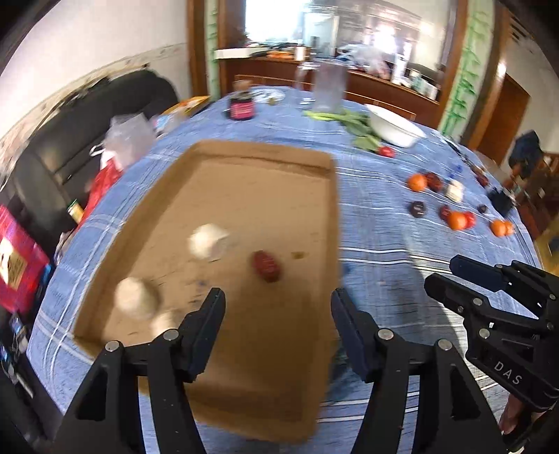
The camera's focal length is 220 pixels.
Between the red date at (267, 266) and the shallow cardboard tray at (245, 153), what's closest to the camera?
the red date
closer one? the surface at (398, 262) / the surface at (198, 110)
the surface at (398, 262)
Tell me the distance from the camera to the surface at (454, 161). No need to be exact.
0.41 metres
camera to the surface at (382, 144) distance pls
No need to be exact.
0.39 metres
